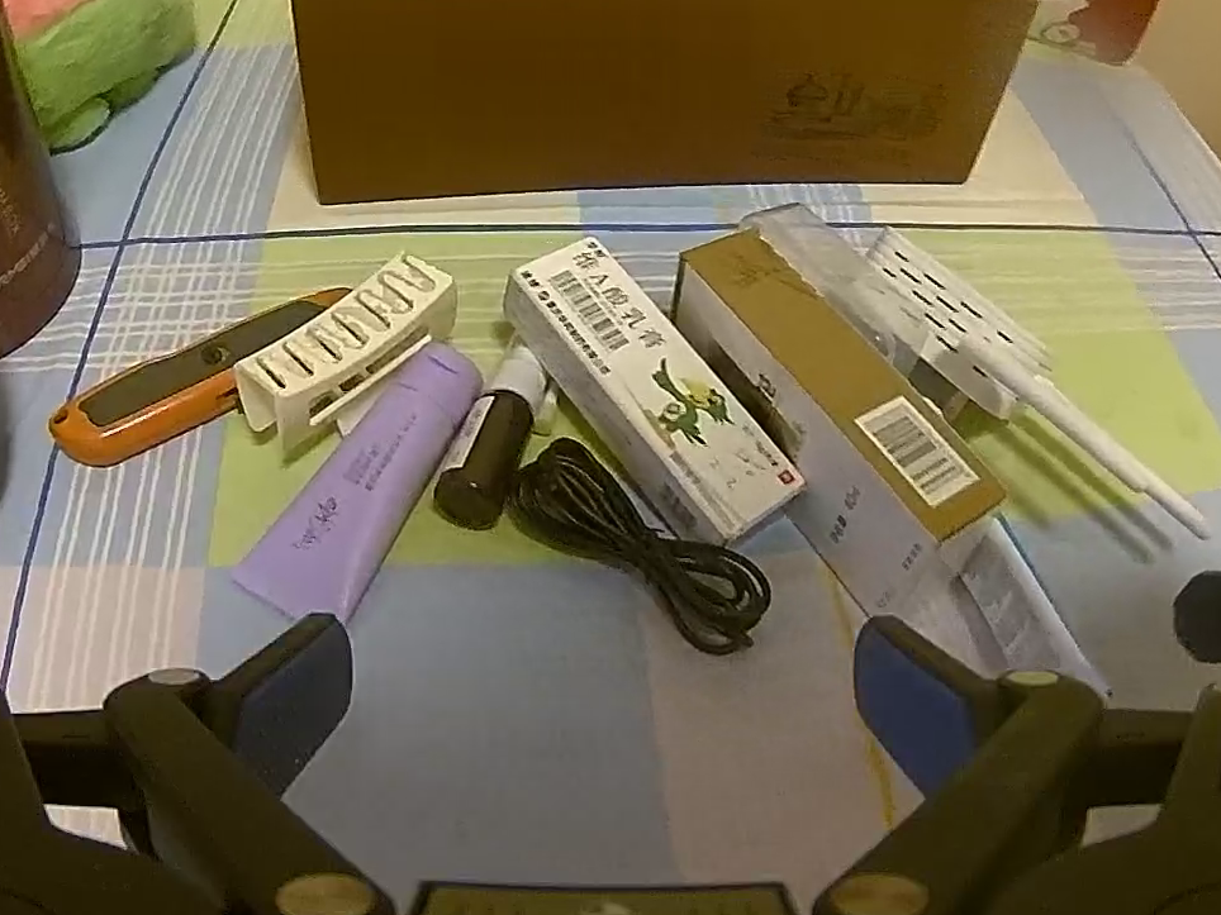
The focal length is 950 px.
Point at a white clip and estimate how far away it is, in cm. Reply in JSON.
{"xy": [295, 386], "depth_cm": 30.4}
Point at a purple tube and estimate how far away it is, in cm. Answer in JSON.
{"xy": [323, 552], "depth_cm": 30.4}
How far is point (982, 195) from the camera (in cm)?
48.2
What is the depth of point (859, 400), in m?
0.30
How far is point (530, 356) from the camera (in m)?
0.36
